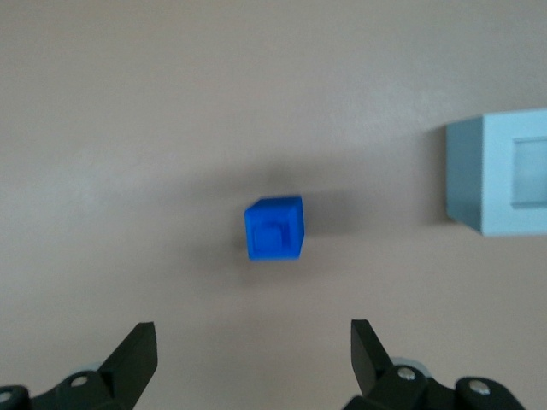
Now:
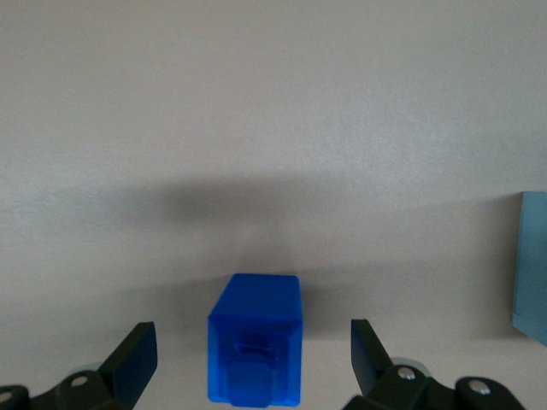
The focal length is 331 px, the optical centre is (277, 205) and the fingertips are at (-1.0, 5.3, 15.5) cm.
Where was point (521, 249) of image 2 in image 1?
[448, 162]
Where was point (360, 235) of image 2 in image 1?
[337, 164]
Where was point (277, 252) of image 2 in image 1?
[286, 180]
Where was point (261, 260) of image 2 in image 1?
[276, 186]
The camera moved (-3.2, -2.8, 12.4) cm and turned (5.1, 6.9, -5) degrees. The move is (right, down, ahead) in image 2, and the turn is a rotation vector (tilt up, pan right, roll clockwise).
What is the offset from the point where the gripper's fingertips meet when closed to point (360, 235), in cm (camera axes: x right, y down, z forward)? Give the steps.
Same point in image 1: (337, 164)
Lens distortion: small
Without the rotation = (337, 164) rotated by (-5.1, -6.9, 5) degrees = (298, 198)
Shift in x = 298 − 360 = -62 px
Pixels from centre = 298 − 277 = 21 px
Depth = (focal length × move right − pixels from centre × move ahead) / shift = (331 × (-3.2) − 21 × 12.4) / (-62) = (-1059.2 − 260.4) / (-62) = -1319.6 / (-62) = 21.3 cm
Right of the camera = (x − centre x) × depth / focal length = (360 − 277) × 21.3 / 331 = 5.3 cm
Down from the camera = (y − centre y) × depth / focal length = (235 − 205) × 21.3 / 331 = 1.9 cm
Offset = (right, down, depth) − fingertips = (5.3, 1.9, 21.3) − (-1.0, 5.3, 15.5) = (6.3, -3.4, 5.8) cm
Would the fingertips close on that exact spot? no
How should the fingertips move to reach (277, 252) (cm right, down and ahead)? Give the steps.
Same point in image 1: (286, 180)
Lens distortion: small
Without the rotation = (286, 180) rotated by (-5.1, -6.9, 5) degrees = (247, 209)
Shift in y = 209 − 252 = -43 px
Pixels from centre = 209 − 205 = 4 px
Depth = (focal length × move down − pixels from centre × move ahead) / shift = (331 × (-2.8) − 4 × 12.4) / (-43) = (-926.8 − 49.6) / (-43) = -976.4 / (-43) = 22.7 cm
Right of the camera = (x − centre x) × depth / focal length = (277 − 277) × 22.7 / 331 = 0.0 cm
Down from the camera = (y − centre y) × depth / focal length = (252 − 205) × 22.7 / 331 = 3.2 cm
Offset = (right, down, depth) − fingertips = (0.0, 3.2, 22.7) − (-1.0, 5.3, 15.5) = (1.0, -2.1, 7.2) cm
Would the fingertips close on that exact spot? no
